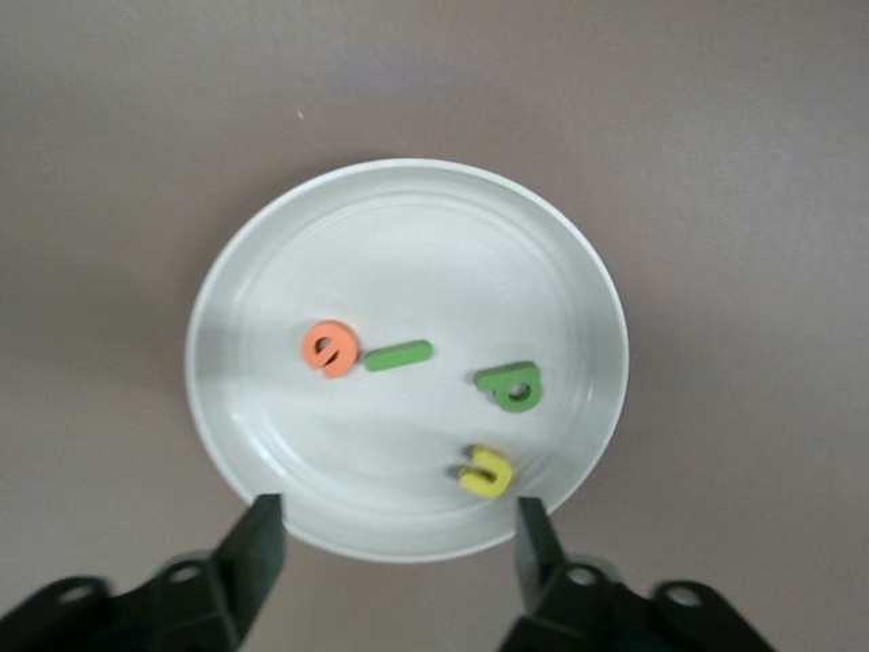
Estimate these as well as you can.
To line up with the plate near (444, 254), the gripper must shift right.
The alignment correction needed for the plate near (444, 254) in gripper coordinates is 1 centimeter to the right and 8 centimeters up.
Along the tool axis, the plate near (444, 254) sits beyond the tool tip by 9 centimeters.
